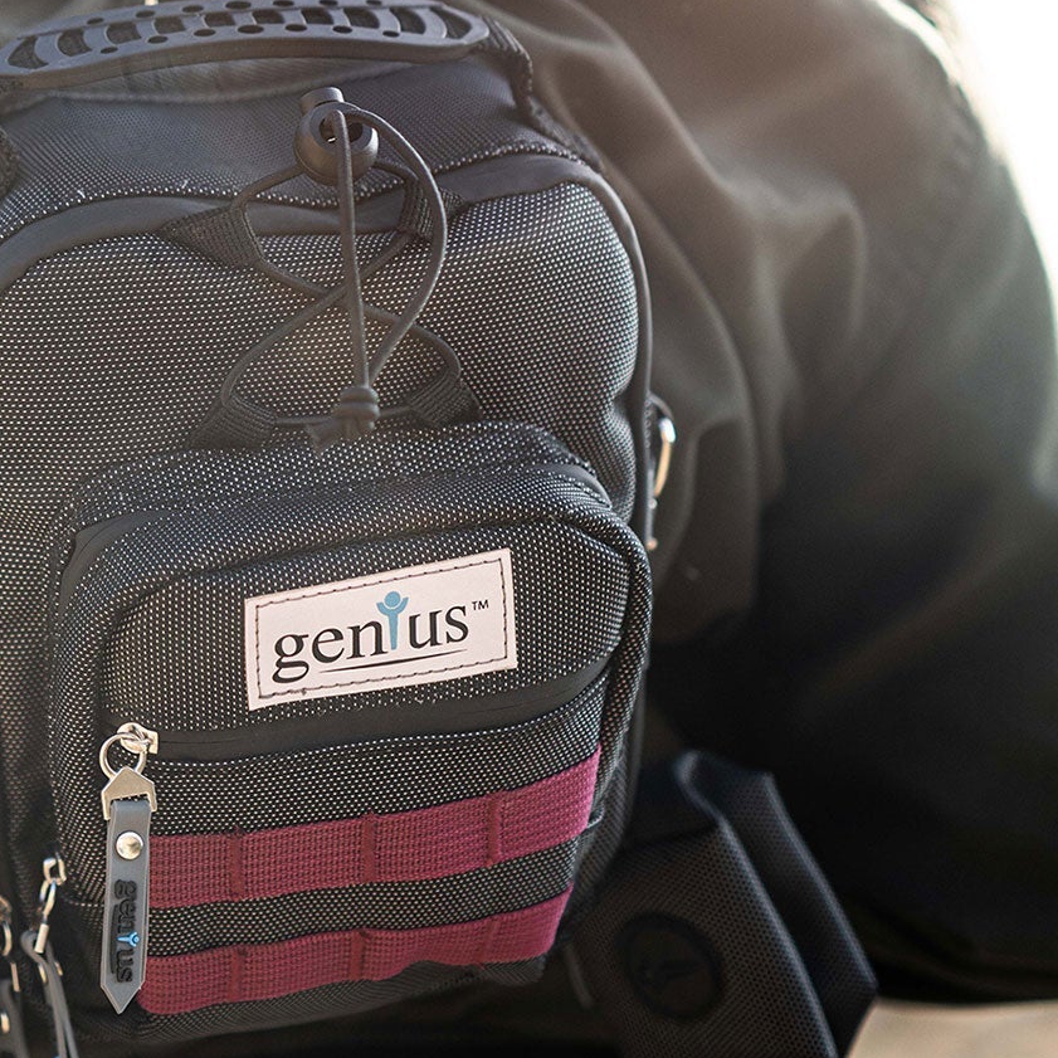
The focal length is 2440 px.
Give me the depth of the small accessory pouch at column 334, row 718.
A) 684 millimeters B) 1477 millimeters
A) 684 millimeters
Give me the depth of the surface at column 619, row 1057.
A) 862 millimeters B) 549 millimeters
A) 862 millimeters
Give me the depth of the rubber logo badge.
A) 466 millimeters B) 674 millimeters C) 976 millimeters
B) 674 millimeters
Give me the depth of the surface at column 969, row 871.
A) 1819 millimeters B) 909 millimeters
B) 909 millimeters
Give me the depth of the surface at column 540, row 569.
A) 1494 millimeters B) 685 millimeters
B) 685 millimeters
